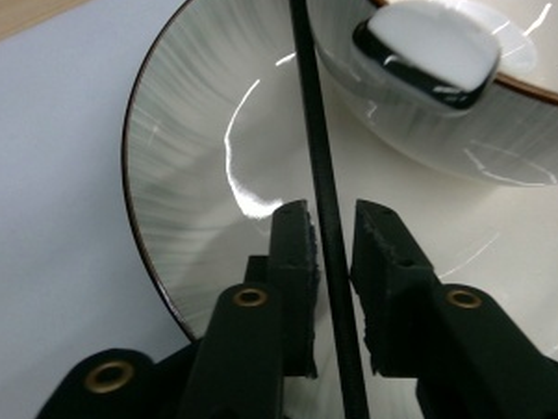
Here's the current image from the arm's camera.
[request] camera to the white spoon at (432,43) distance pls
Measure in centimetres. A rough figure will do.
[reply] 5 cm
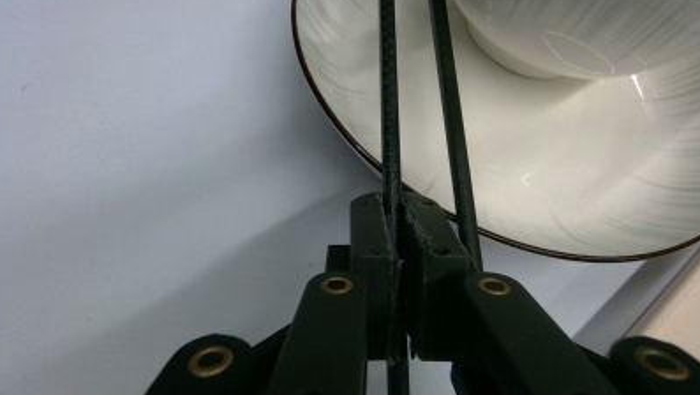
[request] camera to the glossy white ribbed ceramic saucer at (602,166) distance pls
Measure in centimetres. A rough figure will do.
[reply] 15 cm
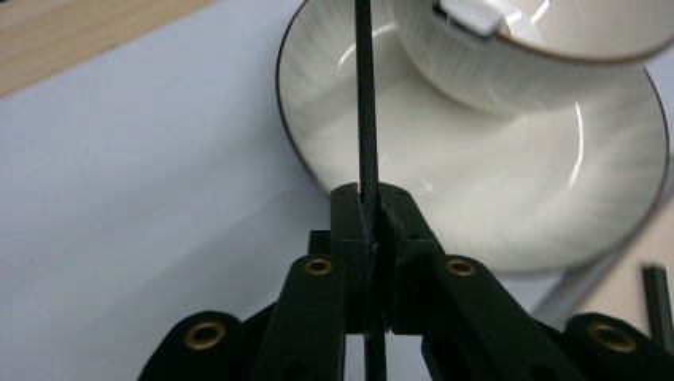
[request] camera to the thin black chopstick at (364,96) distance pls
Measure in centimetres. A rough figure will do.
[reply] 11 cm
